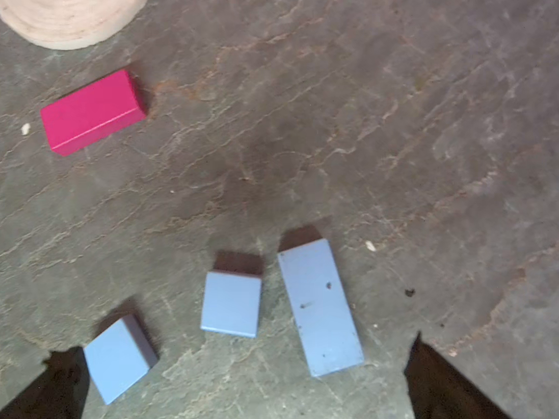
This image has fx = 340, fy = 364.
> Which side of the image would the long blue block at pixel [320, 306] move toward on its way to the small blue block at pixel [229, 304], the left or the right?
left
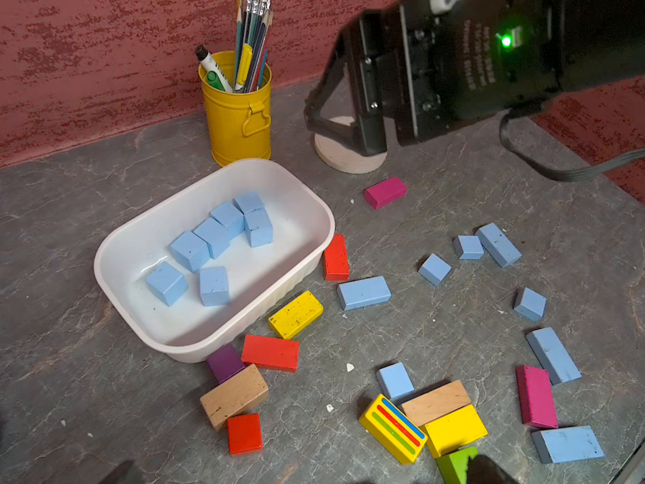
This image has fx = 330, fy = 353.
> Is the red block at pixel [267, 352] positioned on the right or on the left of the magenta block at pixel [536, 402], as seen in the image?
left
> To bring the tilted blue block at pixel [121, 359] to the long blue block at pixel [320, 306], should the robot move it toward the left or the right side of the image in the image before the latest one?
right
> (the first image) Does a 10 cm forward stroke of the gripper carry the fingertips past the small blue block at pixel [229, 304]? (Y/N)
Y
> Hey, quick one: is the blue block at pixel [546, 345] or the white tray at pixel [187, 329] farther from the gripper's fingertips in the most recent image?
the blue block
